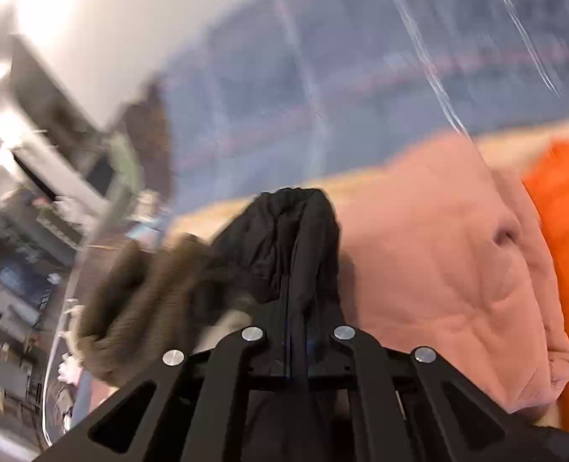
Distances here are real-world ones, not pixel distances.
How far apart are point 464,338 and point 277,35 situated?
30.91 inches

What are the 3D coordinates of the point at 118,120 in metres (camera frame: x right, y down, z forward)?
(-0.863, -0.548, 1.050)

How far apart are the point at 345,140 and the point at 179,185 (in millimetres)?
629

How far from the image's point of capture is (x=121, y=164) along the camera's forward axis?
1.21 metres

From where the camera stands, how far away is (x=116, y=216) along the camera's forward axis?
113.4 cm

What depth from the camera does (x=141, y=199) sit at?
3.580 ft

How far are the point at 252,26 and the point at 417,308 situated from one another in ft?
2.70

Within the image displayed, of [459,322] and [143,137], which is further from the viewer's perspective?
[143,137]

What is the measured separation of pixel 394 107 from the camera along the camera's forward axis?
1.671 feet

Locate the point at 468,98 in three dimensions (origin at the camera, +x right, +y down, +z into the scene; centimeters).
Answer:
(41.7, -30.1, 42.7)

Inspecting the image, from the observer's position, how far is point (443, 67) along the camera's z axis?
1.417 ft

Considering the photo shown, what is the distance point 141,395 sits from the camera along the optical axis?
0.05 meters

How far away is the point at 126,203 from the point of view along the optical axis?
1283 millimetres

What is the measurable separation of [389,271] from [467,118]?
0.53 m

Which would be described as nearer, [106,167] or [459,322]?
[459,322]

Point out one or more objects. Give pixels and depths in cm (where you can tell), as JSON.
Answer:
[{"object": "cabinet", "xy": [19, 238]}, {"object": "pink garment", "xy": [450, 263], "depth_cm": 13.4}]

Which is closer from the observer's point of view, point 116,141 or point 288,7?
point 288,7

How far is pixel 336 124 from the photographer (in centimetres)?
59.9
